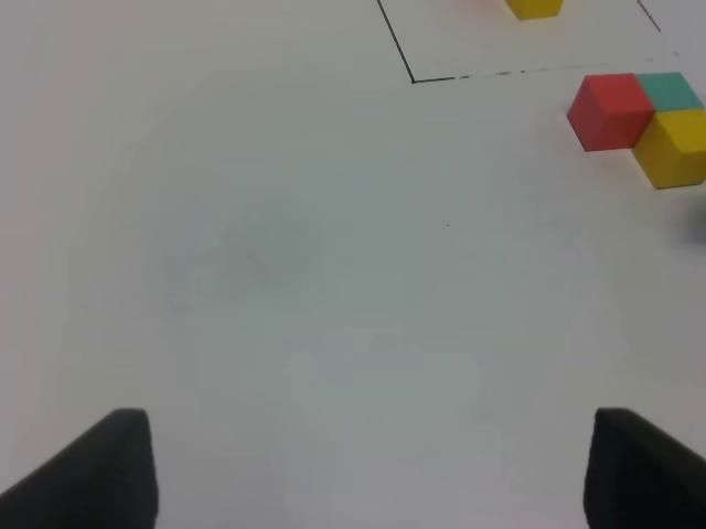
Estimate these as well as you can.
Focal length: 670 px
- Does the red block near (611, 112) come in wider than 35mm?
= Yes.
- How far should the red block near (611, 112) move left/right, up/down and forward/back, in the camera's frame, to reach where the yellow block near (670, 151) is? (Unit: mm)
= right by 35, down by 27, back by 8
- Which way, right or left, should the teal block near (670, 93) be shifted to be centred horizontally in the image?
= left
